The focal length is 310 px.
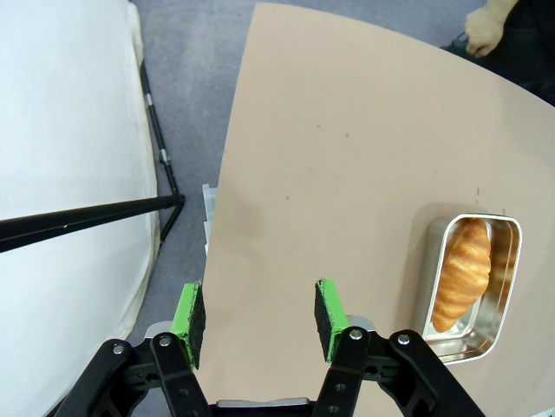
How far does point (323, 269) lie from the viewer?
1.141 ft

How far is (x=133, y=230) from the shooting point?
108.8 cm

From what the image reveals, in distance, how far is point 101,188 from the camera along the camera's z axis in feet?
2.98

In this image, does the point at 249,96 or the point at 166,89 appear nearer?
the point at 249,96

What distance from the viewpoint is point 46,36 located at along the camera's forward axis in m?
0.58

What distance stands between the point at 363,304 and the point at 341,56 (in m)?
0.29

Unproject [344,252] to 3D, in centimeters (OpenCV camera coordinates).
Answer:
(7.6, 4.4, 34.7)

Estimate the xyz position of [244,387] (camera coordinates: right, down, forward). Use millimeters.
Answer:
(-42, 222, 360)

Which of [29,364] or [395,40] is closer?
[395,40]

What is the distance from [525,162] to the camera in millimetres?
344

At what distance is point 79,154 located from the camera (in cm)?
79.3

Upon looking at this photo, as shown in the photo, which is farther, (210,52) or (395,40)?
(210,52)

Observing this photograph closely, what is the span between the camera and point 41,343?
0.67 metres

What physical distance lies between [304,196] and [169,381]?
27.6 cm

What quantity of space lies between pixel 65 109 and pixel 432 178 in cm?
90.5

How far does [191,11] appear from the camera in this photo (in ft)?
3.87

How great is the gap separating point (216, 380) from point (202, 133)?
1062 millimetres

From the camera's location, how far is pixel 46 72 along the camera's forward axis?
613 millimetres

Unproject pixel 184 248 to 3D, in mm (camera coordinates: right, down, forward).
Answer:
(-398, 152, 1299)

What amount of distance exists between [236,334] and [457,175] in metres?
0.33

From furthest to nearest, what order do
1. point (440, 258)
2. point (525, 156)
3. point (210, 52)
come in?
point (210, 52)
point (525, 156)
point (440, 258)

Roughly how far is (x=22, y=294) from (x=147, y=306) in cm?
79.9

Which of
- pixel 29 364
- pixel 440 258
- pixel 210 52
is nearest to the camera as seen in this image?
pixel 440 258
